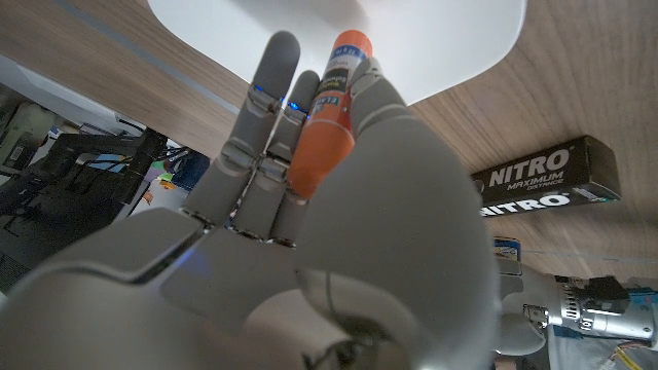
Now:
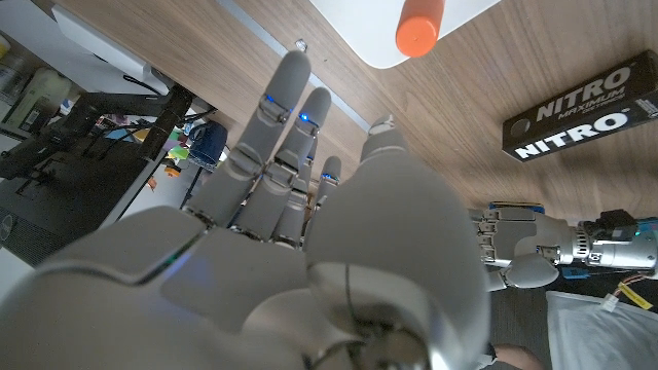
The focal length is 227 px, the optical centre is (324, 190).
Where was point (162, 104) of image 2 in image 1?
[137, 146]
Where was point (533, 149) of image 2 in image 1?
[488, 211]
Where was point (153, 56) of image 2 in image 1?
[119, 106]
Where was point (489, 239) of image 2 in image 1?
hidden
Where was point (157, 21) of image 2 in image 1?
[116, 82]
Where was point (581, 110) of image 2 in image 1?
[526, 186]
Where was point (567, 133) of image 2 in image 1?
[516, 203]
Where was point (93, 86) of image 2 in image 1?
[78, 118]
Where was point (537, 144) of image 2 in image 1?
[491, 208]
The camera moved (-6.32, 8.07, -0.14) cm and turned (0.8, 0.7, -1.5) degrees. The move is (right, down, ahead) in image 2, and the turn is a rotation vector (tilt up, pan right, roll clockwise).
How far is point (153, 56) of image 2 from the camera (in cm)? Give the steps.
Match in image 1: (119, 106)
Lens distortion: small, but non-square pixels can throw off triangulation
Depth by eye ≈ 41.3 cm
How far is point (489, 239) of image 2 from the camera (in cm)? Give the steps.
Match in image 1: hidden, so can't triangulate
Depth by eye ≈ 37.9 cm
